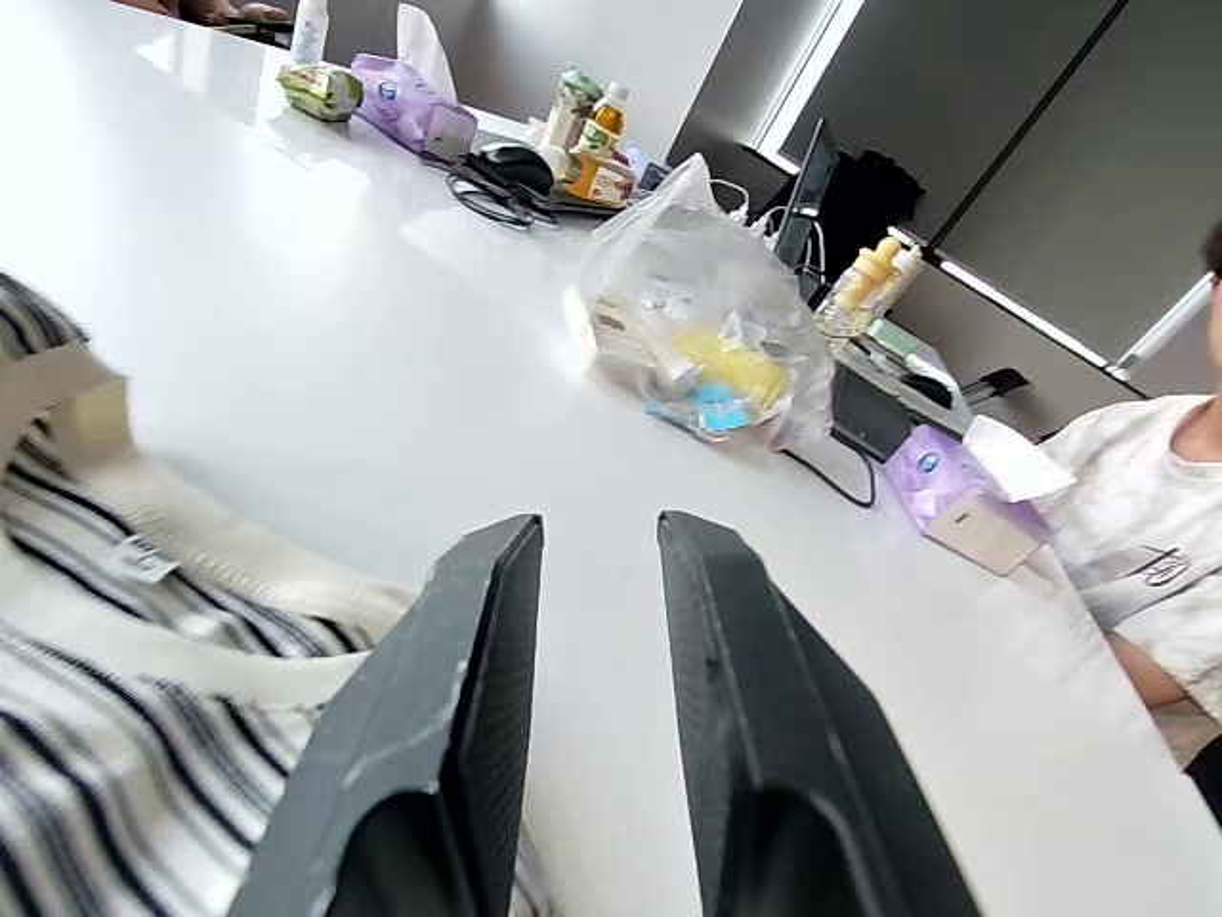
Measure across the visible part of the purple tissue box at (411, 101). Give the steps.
Physical size ≈ 7.4 cm
Opposite edges: (389, 136), (425, 82)
Size in the image = √((425 - 389)² + (136 - 82)²) = 65 px
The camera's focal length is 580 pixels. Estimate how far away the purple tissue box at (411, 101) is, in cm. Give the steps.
Depth = focal length × physical size / size in the image = 580 × 7.4 / 65 = 66.0 cm
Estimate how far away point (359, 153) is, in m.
0.63
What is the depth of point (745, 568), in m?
0.07
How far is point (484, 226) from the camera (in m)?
0.65
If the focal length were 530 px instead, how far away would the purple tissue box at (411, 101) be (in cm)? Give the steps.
Depth = focal length × physical size / size in the image = 530 × 7.4 / 65 = 60.3 cm
